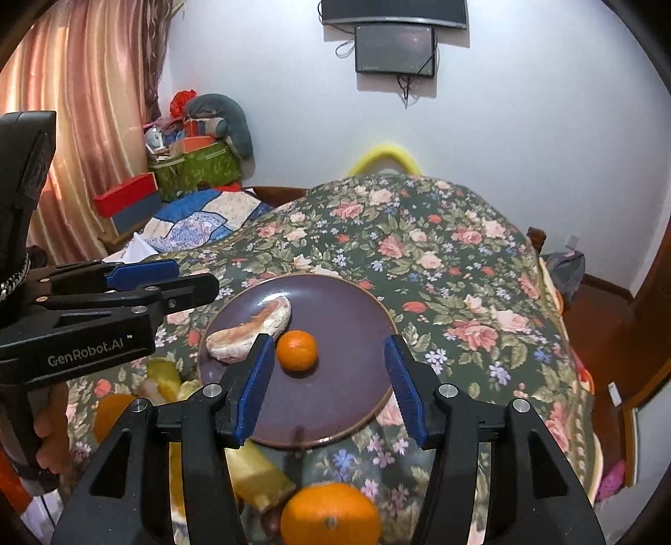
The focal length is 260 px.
the dark purple plate at (352, 310) depth value	27.4 cm.
distance camera to the spot at pixel (159, 242)	68.9 cm.
sensor-to-spot at pixel (189, 173) distance	127.8 cm.
the spot at pixel (463, 289) observed depth	33.8 cm.
